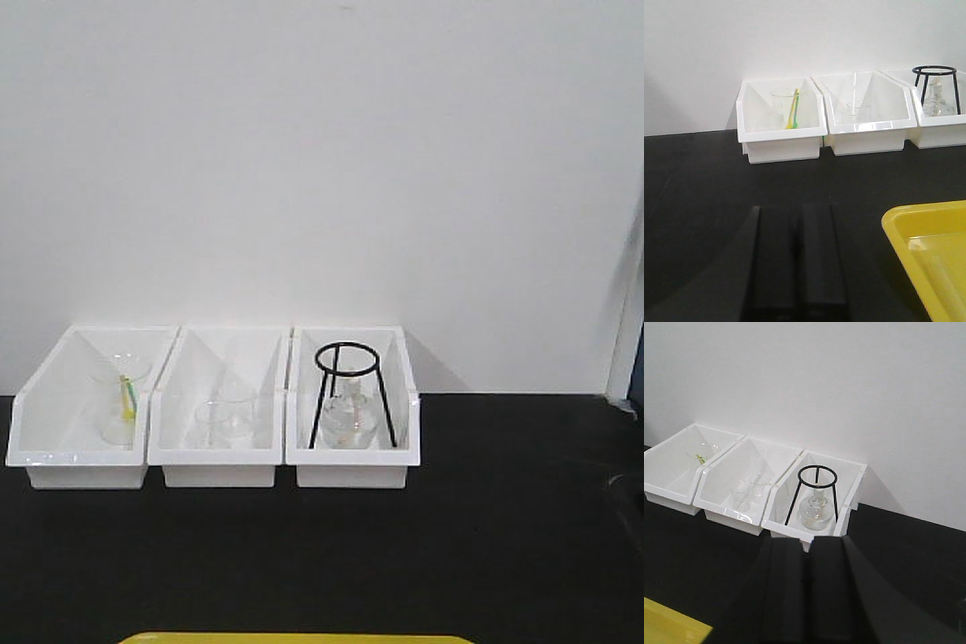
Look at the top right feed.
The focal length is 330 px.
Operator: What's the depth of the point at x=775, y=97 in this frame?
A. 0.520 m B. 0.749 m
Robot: B
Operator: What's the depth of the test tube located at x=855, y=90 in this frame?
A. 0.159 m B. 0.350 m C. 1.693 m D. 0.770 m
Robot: D
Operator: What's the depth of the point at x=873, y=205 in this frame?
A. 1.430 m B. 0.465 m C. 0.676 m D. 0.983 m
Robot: B
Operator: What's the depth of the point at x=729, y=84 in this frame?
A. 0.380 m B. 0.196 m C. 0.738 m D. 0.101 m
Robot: C
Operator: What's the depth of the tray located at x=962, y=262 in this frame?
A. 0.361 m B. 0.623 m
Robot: A
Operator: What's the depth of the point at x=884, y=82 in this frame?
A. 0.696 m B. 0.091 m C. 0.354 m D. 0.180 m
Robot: A
